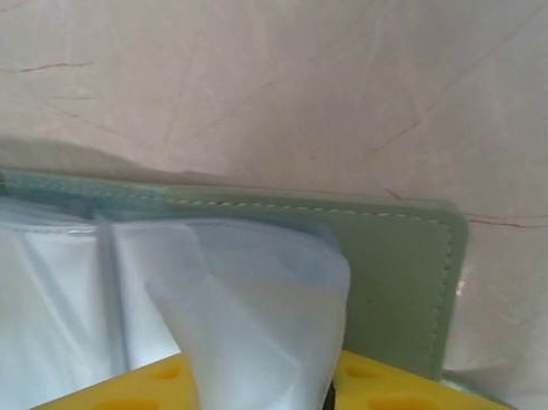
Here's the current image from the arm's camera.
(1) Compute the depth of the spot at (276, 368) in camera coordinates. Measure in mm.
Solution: 79mm
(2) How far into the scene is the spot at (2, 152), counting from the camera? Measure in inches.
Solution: 3.8in
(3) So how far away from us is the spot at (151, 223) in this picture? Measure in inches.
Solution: 3.6in
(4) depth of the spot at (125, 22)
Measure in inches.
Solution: 3.1in
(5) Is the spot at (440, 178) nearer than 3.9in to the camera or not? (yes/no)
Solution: yes
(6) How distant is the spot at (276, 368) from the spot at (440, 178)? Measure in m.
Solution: 0.045m
